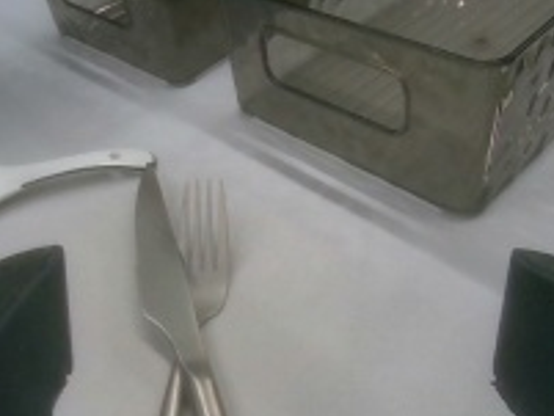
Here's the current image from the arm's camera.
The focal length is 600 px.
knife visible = yes
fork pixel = x=202, y=232
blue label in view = no
